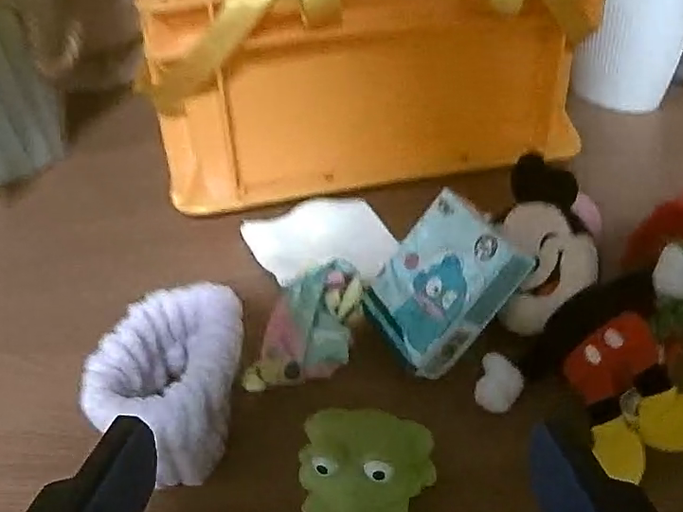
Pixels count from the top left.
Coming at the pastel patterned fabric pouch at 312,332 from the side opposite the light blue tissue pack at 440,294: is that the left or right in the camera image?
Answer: left
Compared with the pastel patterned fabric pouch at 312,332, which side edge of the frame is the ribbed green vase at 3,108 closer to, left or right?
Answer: left
